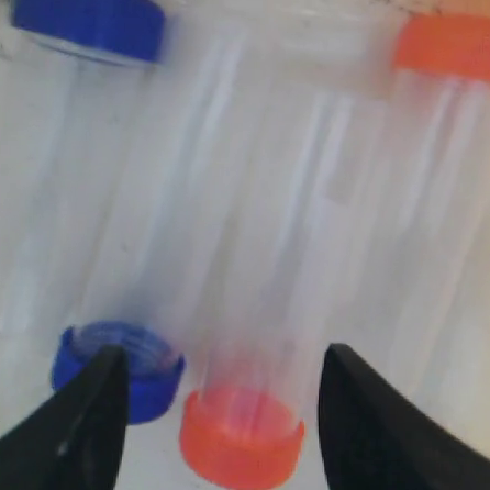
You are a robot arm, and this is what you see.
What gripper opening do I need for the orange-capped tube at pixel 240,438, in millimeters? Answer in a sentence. The orange-capped tube at pixel 240,438 is roughly 34 millimeters across.
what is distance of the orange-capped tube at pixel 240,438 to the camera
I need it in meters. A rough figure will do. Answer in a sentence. The depth of the orange-capped tube at pixel 240,438 is 0.15 meters.
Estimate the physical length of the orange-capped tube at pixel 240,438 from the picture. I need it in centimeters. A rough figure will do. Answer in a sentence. The longest side of the orange-capped tube at pixel 240,438 is approximately 11 centimeters.
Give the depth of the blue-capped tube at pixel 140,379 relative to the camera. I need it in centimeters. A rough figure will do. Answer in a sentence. Looking through the camera, the blue-capped tube at pixel 140,379 is about 14 centimeters away.
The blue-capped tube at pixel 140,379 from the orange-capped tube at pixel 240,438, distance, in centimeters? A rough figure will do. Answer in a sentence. Measured in 3D, the distance from the blue-capped tube at pixel 140,379 to the orange-capped tube at pixel 240,438 is 3 centimeters.
